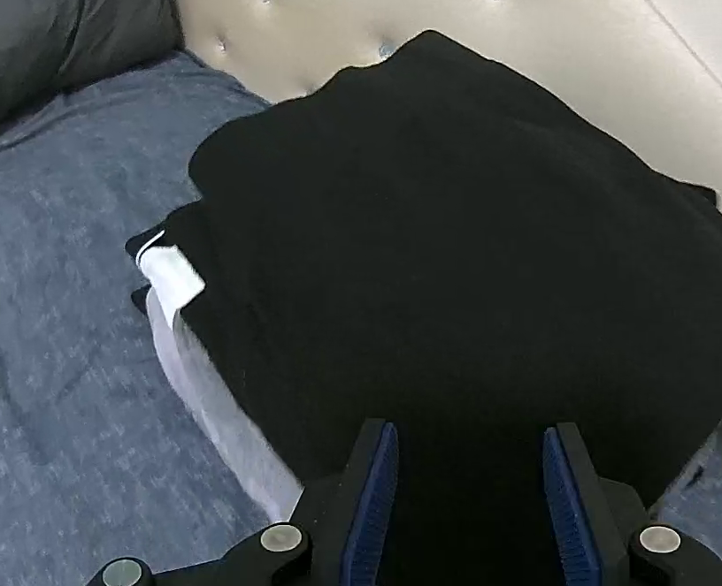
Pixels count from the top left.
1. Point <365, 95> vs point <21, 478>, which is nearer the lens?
The nearer one is point <365, 95>.
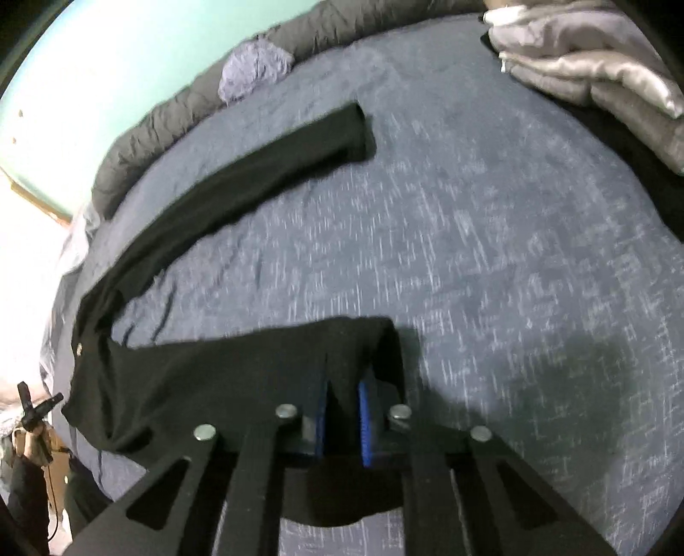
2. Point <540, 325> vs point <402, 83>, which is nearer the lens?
The nearer one is point <540, 325>.
